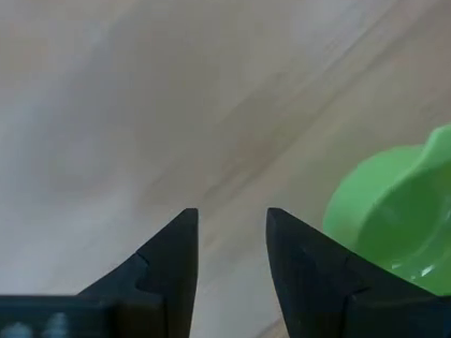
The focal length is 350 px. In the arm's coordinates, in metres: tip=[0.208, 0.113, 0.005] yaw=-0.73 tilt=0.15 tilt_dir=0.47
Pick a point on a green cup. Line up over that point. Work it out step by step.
Green cup: at (437, 206)
Where the gripper would land: (230, 207)
Error right in the image ≈ 0.070 m
Error up in the image ≈ 0.002 m
Image right, in the arm's axes = (cos(yaw), sin(yaw)) = (cos(-0.73), sin(-0.73)) = (0.745, -0.667)
Image up, in the arm's axes = (-sin(yaw), cos(yaw)) = (0.667, 0.745)
Move = error right * image right + error up * image up = 0.070 * (0.745, -0.667) + 0.002 * (0.667, 0.745) = (0.053, -0.045) m
Goal = tip + move = (0.208, 0.113) + (0.053, -0.045) = (0.261, 0.068) m
Length of the move = sqrt(0.053^2 + (-0.045)^2) = 0.070 m
Lined up to begin with (within 0.02 m)? 0.070 >= 0.02, so no
